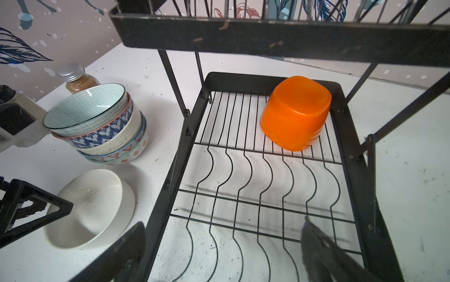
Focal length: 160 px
If the gripper is at the image centre, which way, left or right, must it move in the image to reach the orange bowl at column 297, row 107?
=> Right
Counting pixel columns from the left edge, does the black dish rack at column 397, row 42 come before the middle column?
=> No
Which side border of the image, left or right, has less space between it and the black dish rack at column 397, row 42?
=> Right
If the camera pans right, does the pale teal bowl at column 88, row 110 leave the frame earlier or later than whatever is at the centre right now?
=> Earlier
